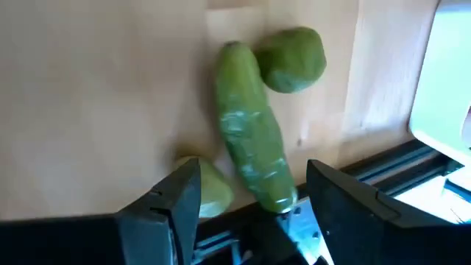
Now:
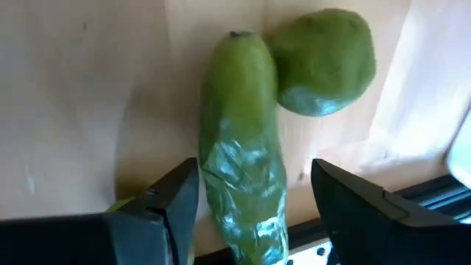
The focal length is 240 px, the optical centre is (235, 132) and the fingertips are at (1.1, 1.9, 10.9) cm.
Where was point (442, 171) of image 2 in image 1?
[408, 136]
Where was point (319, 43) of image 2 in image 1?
[290, 45]
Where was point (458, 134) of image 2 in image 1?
[412, 107]
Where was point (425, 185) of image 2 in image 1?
[397, 148]
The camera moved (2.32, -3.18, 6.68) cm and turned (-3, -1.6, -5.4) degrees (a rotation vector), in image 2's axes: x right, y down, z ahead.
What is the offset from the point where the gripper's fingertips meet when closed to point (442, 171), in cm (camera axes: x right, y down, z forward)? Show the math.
Match in image 1: (408, 136)
Lens distortion: small
Without the rotation = (408, 136) rotated by (3, 1.6, 5.4) degrees = (418, 140)
Parallax in y = 140 - 171 = -31 px
Pixels from centre = 140 - 132 = 8 px
Depth = (focal length * move down - pixels from centre * move ahead) / parallax = (240 * (-3.18) - 8 * 6.68) / (-31) = (-763.2 - 53.44) / (-31) = -816.64 / (-31) = 26.3 cm
Right of the camera ~ 23.1 cm
Down from the camera ~ 4.3 cm
From the fingertips = (right, down, depth) - fingertips = (23.1, 4.3, 26.3) - (1.1, 1.9, 10.9) = (22.0, 2.4, 15.4) cm
Is that point where the fingertips would close? no
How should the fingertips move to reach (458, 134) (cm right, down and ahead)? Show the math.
Match in image 1: (412, 107)
Lens distortion: small
Without the rotation = (412, 107) rotated by (3, 1.6, 5.4) degrees = (426, 111)
Parallax in x = 426 - 458 = -32 px
Pixels from centre = 426 - 235 = 191 px
Depth = (focal length * move right - pixels from centre * move ahead) / parallax = (240 * 2.32 - 191 * 6.68) / (-32) = (556.8 - 1275.88) / (-32) = -719.08 / (-32) = 22.5 cm
Right of the camera ~ 21.2 cm
Down from the camera ~ 0.2 cm
From the fingertips = (right, down, depth) - fingertips = (21.2, 0.2, 22.5) - (1.1, 1.9, 10.9) = (20.1, -1.7, 11.6) cm
Is that point where the fingertips would close? no
